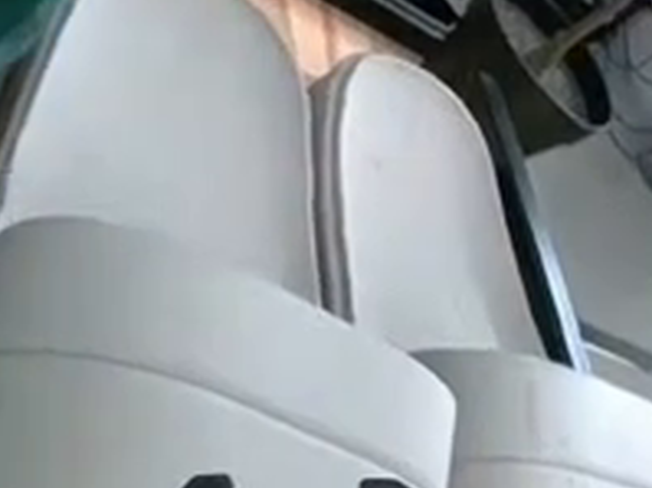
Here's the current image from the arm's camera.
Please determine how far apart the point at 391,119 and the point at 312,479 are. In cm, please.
17.0 cm

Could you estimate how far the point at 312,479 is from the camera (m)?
Close to 0.181 m.

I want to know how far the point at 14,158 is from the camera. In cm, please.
About 21.4 cm.

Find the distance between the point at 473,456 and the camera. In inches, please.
Around 9.0 in.

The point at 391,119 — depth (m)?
Approximately 0.331 m.

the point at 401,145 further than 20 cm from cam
yes

